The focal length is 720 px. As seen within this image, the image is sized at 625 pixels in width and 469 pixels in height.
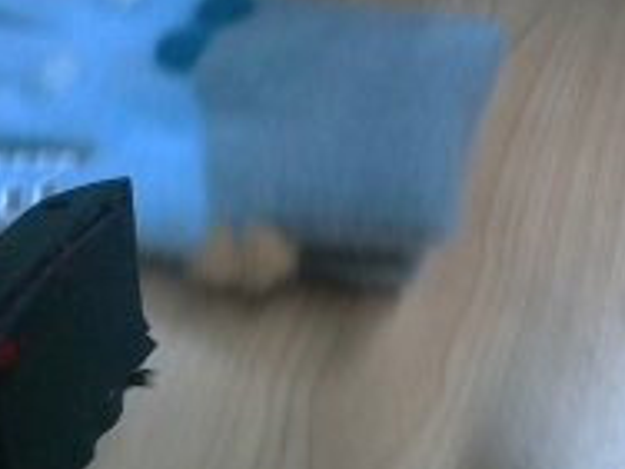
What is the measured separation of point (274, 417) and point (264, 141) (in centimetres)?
5.0

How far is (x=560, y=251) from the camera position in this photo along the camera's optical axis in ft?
0.505

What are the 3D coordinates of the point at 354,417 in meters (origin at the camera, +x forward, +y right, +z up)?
(0.133, 0.008, -0.033)

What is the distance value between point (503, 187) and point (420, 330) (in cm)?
4.3

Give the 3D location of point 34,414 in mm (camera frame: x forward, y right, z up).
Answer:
(74, -27, -18)

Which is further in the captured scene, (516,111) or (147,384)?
(516,111)

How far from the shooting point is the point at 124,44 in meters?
0.154

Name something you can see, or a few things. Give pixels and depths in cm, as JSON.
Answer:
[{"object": "blue glove", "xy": [197, 128], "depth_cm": 13.9}]

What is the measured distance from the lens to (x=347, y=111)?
0.130 metres

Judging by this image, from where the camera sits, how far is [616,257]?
0.501 ft

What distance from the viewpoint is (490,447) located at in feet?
0.425

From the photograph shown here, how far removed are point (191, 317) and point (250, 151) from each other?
3.6 cm

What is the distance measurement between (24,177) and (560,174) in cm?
11.7

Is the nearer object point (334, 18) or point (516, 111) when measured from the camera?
point (334, 18)

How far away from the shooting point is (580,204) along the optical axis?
0.528ft

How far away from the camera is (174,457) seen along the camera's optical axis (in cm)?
12.9

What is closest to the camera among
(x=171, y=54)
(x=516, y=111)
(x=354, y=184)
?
(x=354, y=184)

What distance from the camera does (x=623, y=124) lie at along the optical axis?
17.5 centimetres
